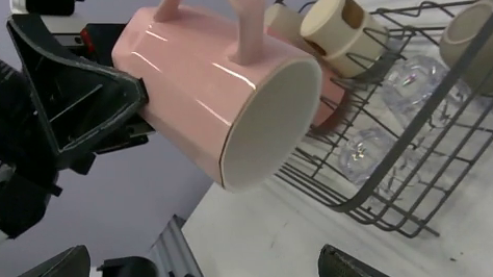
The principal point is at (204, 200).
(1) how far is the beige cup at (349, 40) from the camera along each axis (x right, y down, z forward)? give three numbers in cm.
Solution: (16.9, -18.6, 47.4)
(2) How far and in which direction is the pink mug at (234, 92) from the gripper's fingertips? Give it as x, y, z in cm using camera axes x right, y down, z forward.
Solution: (1.5, -6.9, 4.5)
